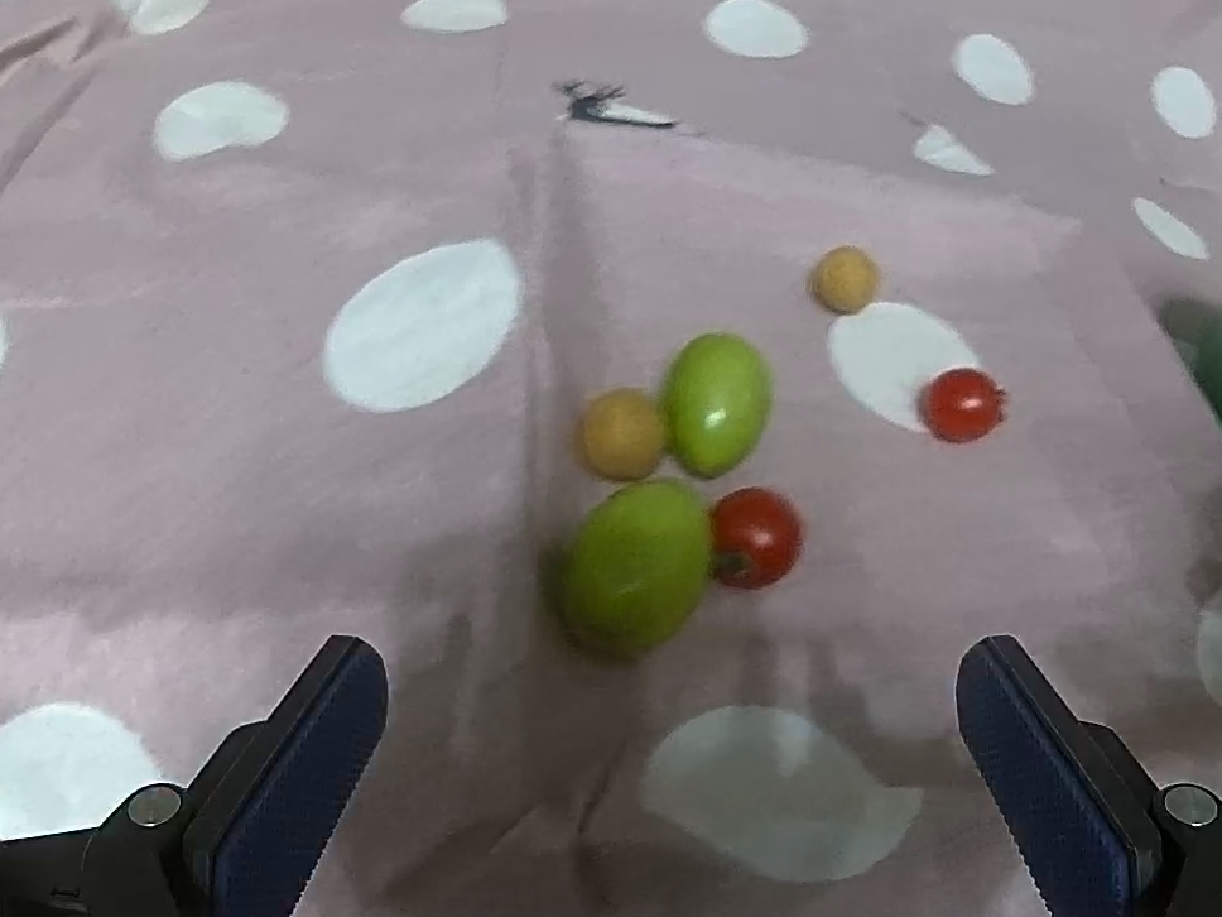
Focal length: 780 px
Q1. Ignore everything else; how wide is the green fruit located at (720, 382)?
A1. 3.3 centimeters, roughly.

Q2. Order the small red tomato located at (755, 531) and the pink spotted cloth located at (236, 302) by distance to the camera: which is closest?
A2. The small red tomato.

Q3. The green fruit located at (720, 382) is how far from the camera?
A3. Depth: 23.3 centimeters.

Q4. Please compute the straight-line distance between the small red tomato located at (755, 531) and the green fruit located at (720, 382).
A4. 4.9 centimeters or so.

